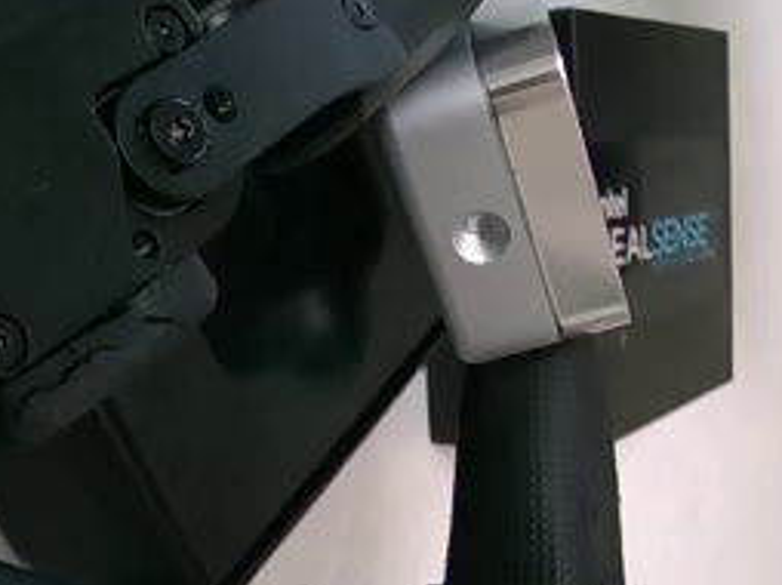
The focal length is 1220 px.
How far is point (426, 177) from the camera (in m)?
0.129
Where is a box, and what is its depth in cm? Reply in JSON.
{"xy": [648, 81], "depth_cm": 26.5}
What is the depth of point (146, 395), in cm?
14.9
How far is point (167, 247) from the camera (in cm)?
9.4
